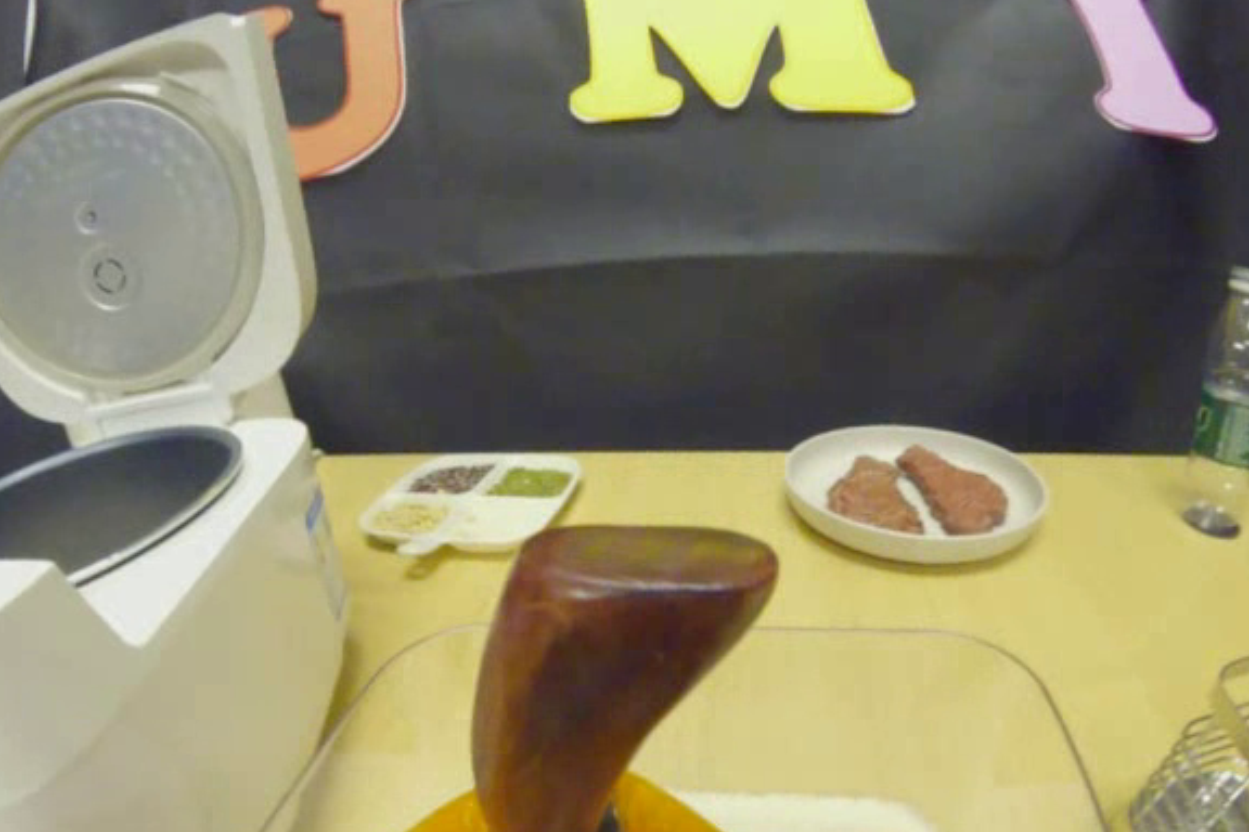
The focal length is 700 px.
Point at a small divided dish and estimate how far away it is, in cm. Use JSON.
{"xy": [473, 499], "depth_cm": 54.9}
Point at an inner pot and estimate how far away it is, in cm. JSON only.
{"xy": [76, 499], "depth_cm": 31.1}
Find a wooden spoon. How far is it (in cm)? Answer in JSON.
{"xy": [597, 668], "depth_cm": 7.9}
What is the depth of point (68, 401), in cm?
32.3
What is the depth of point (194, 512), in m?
0.22
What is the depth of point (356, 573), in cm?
47.5
